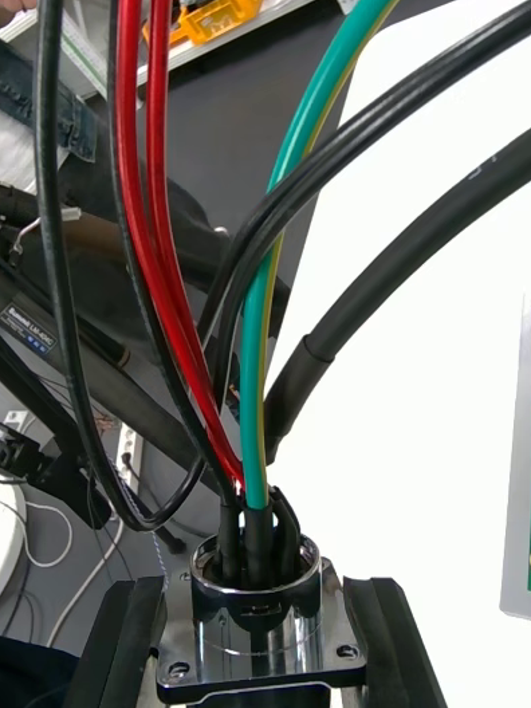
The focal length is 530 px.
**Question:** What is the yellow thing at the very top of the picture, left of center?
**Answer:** A yellow plastic bin or tray

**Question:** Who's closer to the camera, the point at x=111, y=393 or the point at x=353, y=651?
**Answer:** In the depth comparison of the point at x=111, y=393 and the point at x=353, y=651, the closer one is the point at x=353, y=651.

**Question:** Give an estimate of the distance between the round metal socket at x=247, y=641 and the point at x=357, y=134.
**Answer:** Measured in 3D, the distance from the round metal socket at x=247, y=641 to the point at x=357, y=134 is 3.3 in.

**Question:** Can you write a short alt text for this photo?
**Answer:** Red, black and green-yellow cables run into a shiny metal connector held between black gripper fingers in a workshop.

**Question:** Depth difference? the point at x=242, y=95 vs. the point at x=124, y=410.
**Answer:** The additional distance from the camera to the point at x=242, y=95, beyond the point at x=124, y=410, is 74.4 in.

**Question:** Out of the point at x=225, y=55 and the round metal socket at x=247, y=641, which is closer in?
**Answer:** When the point at x=225, y=55 and the round metal socket at x=247, y=641 are compared by distance to the camera, the closer is the round metal socket at x=247, y=641.

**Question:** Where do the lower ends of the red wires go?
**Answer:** They go down into the round metal connector held between the black gripper fingers.

